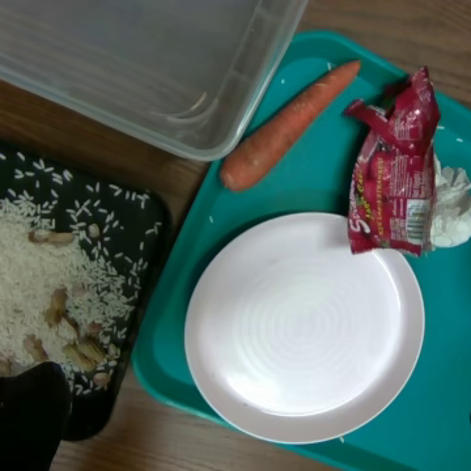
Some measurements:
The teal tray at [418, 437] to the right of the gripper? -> Yes
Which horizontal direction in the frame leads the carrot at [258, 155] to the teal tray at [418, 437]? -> Right
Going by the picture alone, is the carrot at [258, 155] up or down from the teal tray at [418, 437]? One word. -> Up
